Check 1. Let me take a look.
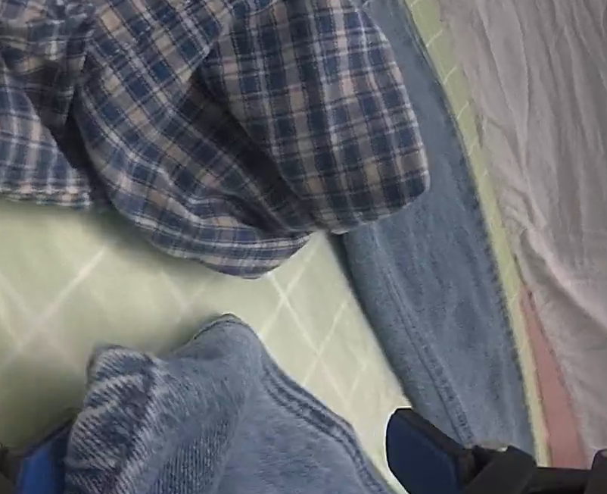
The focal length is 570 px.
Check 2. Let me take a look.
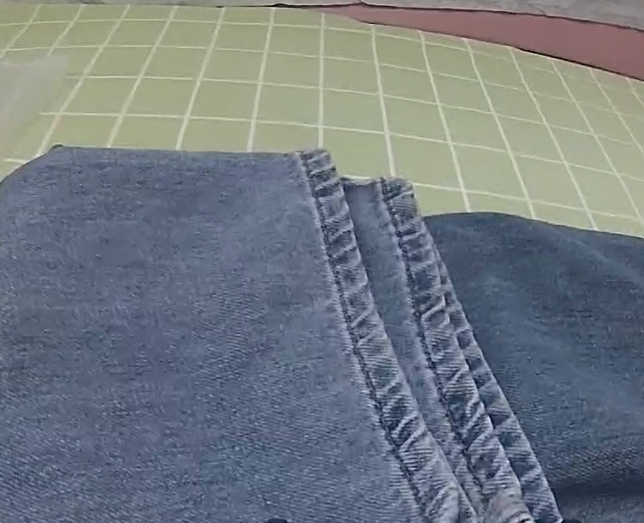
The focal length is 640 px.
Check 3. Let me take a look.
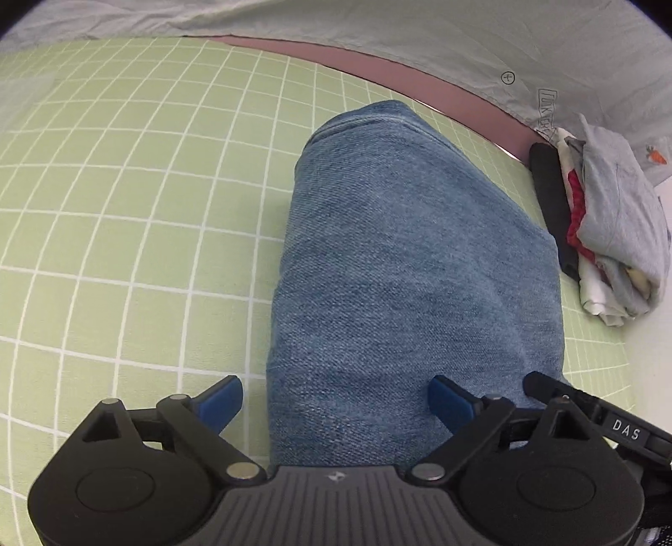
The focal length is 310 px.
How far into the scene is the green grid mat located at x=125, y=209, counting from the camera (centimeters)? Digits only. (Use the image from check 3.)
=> 15.9
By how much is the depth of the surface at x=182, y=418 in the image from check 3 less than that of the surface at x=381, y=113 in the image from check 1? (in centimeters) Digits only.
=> 9.0
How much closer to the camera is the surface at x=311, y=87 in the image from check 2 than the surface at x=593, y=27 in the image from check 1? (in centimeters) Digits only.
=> 7.8
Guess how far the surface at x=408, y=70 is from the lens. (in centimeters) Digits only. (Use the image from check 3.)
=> 39.1
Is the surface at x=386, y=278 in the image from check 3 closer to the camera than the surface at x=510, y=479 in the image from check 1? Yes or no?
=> no
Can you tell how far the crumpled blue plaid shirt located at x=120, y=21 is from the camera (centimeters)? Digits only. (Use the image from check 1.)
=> 13.8
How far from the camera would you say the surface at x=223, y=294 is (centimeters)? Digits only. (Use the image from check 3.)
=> 16.9
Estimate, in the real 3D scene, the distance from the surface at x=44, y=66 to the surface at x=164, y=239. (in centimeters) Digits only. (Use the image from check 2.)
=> 25.2
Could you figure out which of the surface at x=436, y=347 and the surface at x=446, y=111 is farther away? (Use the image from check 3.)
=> surface at x=446, y=111
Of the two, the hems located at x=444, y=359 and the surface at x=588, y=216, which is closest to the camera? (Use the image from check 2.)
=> hems located at x=444, y=359
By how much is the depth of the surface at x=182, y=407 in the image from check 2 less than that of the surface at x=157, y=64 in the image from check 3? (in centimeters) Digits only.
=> 2.9
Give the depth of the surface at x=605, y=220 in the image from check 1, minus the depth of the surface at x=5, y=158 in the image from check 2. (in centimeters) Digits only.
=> 27.1
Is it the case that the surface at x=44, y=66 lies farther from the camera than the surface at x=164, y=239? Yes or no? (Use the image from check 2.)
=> yes
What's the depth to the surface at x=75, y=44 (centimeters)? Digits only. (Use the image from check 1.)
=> 13.3
